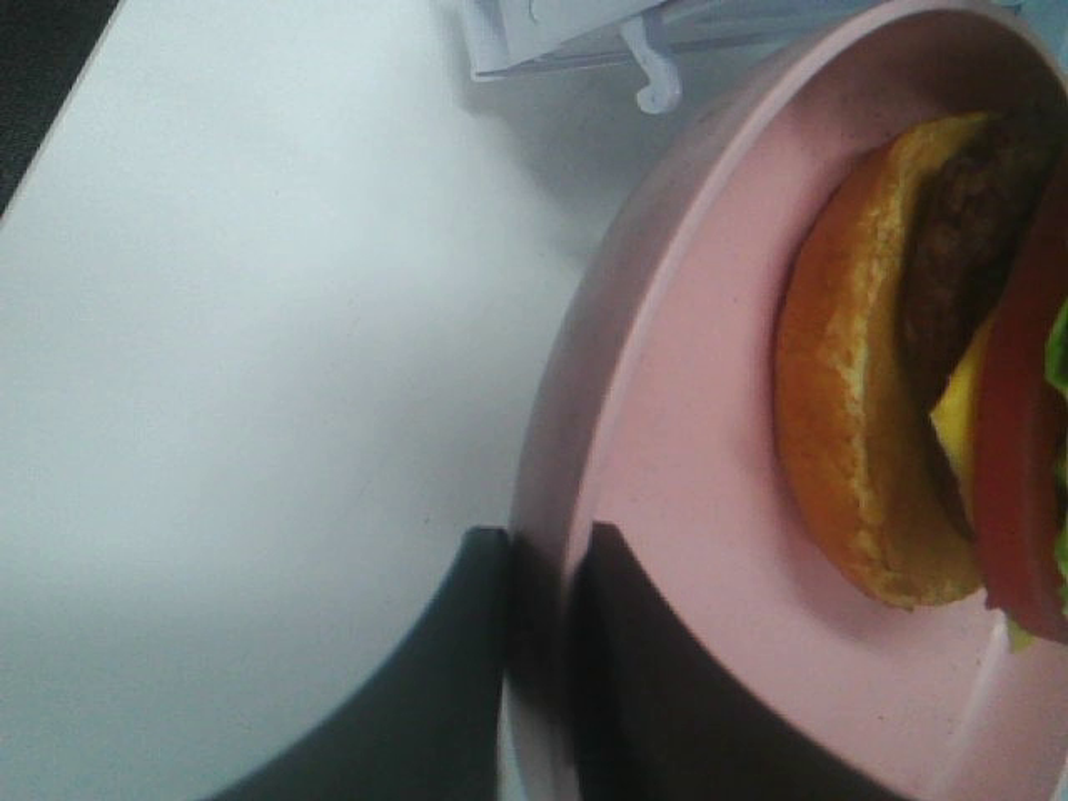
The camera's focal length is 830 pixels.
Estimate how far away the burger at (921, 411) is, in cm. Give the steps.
True size ≈ 9.4 cm
Edge pixels: (921, 124), (921, 604)
Apparent size = 604 - 124 = 480 px
Depth = focal length · true size / apparent size = 830 · 9.4 / 480 = 16.3 cm
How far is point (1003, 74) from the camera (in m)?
0.164
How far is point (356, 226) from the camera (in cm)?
25.3
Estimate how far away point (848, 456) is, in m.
0.154
